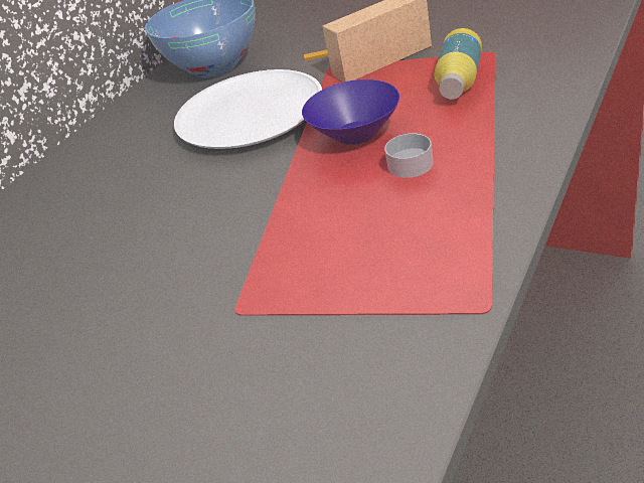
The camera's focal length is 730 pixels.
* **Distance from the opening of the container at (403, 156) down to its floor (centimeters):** 2
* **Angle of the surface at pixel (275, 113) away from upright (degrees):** 90
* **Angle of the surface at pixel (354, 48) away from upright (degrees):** 0
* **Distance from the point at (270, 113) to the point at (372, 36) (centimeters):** 18
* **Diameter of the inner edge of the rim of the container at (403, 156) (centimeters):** 5
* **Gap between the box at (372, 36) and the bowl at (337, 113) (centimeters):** 9
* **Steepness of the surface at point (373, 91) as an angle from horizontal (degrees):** 53
